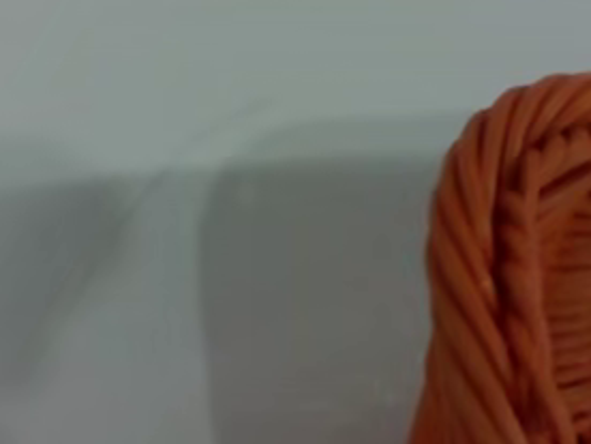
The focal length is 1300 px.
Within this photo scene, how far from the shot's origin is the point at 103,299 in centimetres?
29.7

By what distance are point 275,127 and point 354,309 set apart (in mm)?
50

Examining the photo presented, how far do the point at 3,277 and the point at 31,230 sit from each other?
0.01 m

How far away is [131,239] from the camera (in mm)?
304

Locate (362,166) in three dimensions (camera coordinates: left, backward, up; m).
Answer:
(-0.017, -0.328, 0.014)

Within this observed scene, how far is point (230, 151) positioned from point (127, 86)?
0.03 metres

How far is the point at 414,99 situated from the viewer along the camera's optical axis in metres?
0.34

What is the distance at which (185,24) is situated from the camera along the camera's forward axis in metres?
0.33

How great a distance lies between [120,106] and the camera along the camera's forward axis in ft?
1.04

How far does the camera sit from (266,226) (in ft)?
1.03

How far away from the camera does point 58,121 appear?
31.0 cm

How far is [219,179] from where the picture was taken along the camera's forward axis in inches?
12.46

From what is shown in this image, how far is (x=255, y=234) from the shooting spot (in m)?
0.31

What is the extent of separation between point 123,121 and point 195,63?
1.00 inches

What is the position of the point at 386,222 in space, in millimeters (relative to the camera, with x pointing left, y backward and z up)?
(-22, -324, 0)

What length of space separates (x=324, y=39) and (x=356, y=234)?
0.177 feet

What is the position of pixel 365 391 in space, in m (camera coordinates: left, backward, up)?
(-0.016, -0.307, -0.040)

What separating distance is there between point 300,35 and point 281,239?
57mm
